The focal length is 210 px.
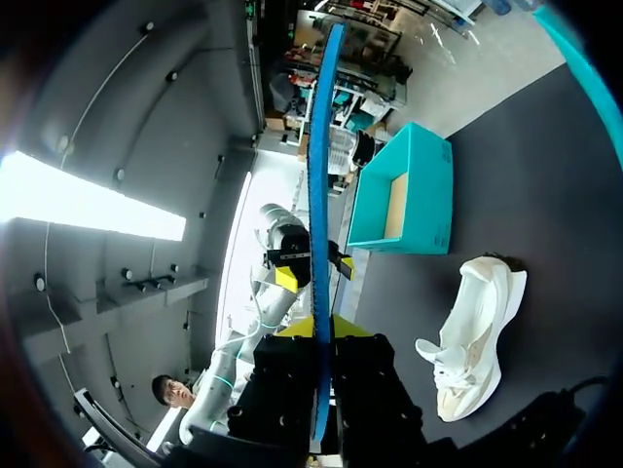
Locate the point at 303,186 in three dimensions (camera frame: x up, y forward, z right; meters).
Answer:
(1.218, 4.542, -0.499)

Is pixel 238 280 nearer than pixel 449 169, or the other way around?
pixel 449 169

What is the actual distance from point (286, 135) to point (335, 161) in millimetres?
2893

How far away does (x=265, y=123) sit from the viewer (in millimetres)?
4533

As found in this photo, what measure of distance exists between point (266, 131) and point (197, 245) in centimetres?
339.1

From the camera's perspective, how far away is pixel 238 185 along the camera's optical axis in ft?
15.109

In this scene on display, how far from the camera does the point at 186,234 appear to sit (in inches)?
143.77

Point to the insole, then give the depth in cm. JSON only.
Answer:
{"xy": [316, 185], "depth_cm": 7.6}

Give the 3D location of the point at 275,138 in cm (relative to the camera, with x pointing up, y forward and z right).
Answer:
(262.2, 474.4, -127.4)

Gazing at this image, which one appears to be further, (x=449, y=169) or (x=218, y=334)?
(x=218, y=334)

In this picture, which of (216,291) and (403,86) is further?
(216,291)

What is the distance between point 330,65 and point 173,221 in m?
2.468

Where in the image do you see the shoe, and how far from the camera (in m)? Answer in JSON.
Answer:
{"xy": [477, 331], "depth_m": 0.246}

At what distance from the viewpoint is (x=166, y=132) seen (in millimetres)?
2068

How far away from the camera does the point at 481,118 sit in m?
0.309

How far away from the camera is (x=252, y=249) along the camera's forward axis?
462.0 centimetres

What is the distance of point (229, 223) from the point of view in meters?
4.539

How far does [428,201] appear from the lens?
398 millimetres

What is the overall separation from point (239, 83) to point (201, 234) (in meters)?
3.517
